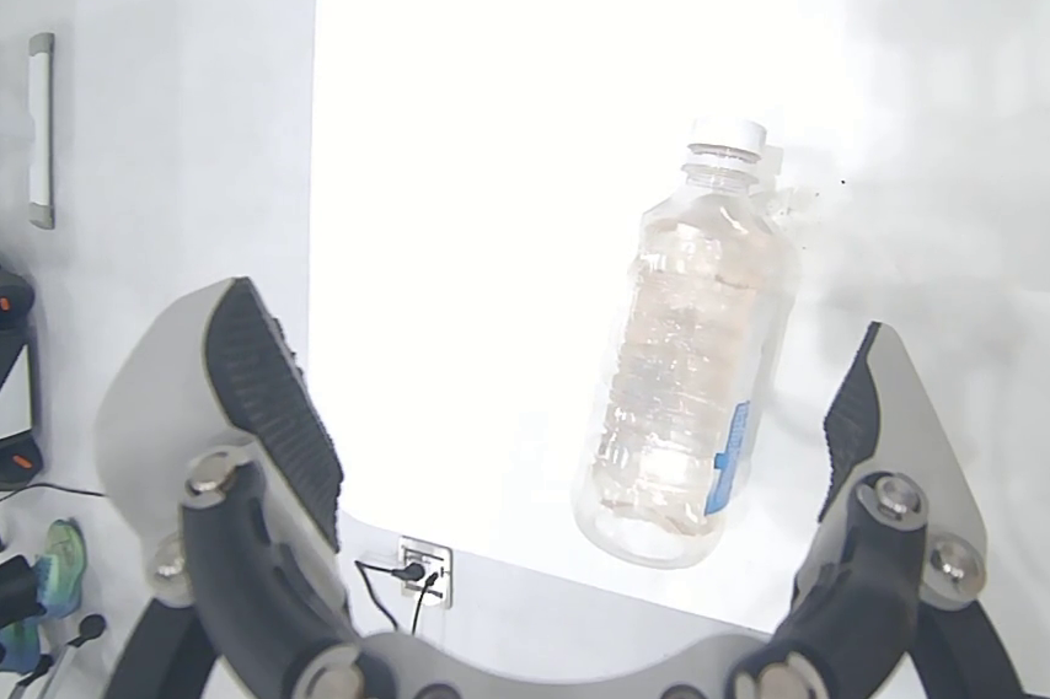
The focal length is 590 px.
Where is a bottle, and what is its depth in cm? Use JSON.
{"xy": [667, 453], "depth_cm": 28.3}
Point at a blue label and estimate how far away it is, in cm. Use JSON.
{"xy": [727, 457], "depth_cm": 23.6}
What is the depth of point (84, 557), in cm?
145.5
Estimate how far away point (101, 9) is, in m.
1.31
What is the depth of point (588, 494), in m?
0.30
